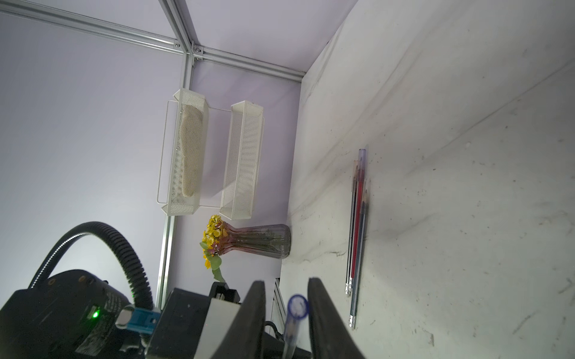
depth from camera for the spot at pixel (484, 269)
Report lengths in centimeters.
15
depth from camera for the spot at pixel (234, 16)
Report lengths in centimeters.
53
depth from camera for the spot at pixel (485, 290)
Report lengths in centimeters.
15
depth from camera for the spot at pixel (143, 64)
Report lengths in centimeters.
66
